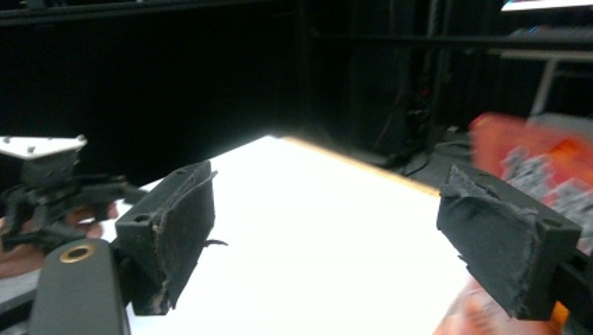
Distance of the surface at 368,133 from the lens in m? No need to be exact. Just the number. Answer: 1.73
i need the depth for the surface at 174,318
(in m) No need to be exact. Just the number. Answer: 0.36
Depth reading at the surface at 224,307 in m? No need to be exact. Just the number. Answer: 0.37
